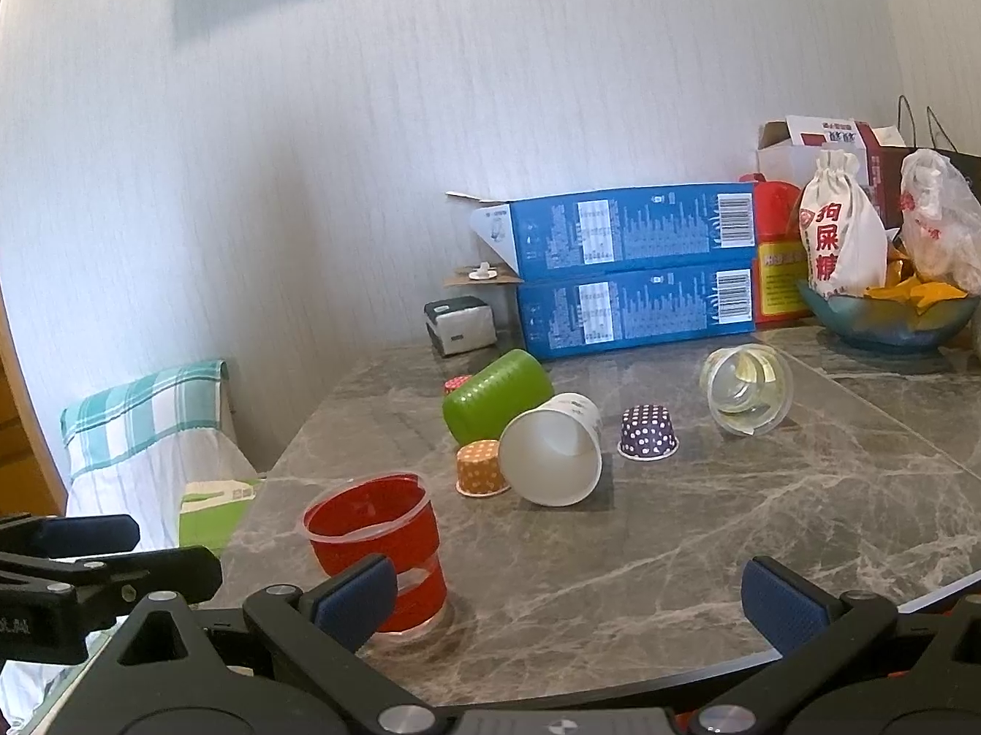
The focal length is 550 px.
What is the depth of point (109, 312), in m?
0.80
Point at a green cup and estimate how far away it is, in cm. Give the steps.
Position in the image: (513, 386)
Endpoints: (451, 432), (542, 366)
Apparent span = sqrt((542 - 451)**2 + (432 - 366)**2) = 112 px
Physical span ~ 9.8 cm
Distance = focal length * physical span / apparent span = 550 * 9.8 / 112 = 48.1 cm
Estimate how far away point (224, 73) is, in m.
0.68
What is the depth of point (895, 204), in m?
0.79
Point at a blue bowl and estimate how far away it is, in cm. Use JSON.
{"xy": [867, 324], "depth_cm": 53.9}
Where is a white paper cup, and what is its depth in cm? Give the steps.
Position in the image: (550, 452)
Endpoints: (551, 400), (551, 506)
Apparent span = 506 - 400 = 106 px
Physical span ~ 7.5 cm
Distance = focal length * physical span / apparent span = 550 * 7.5 / 106 = 38.9 cm
